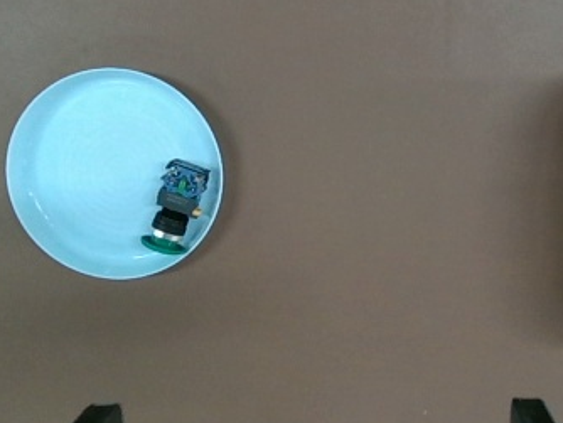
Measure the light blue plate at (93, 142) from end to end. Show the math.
True size ≈ 18.5 cm
Edges: (7, 173), (221, 173)
Size in the image = 221 - 7 = 214 px
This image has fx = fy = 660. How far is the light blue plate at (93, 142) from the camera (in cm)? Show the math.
Depth = focal length * true size / size in the image = 660 * 18.5 / 214 = 57.1 cm
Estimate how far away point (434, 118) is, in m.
0.582
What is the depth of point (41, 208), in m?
0.578
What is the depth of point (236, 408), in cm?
61.3
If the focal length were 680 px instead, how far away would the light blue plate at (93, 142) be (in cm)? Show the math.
Depth = focal length * true size / size in the image = 680 * 18.5 / 214 = 58.8 cm
